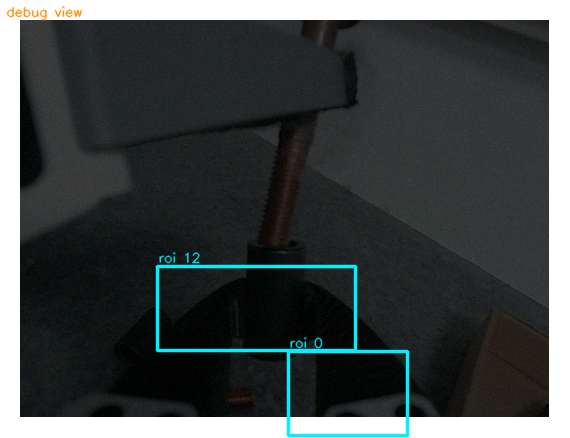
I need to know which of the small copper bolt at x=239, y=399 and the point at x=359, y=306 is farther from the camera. point at x=359, y=306
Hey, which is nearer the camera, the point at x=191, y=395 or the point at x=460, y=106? point at x=191, y=395
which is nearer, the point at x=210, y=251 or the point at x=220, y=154 point at x=210, y=251
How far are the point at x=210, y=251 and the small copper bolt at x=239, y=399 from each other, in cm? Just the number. 14.2
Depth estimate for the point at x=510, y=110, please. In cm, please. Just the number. 39.2
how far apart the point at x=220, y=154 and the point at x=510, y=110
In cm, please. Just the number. 34.9
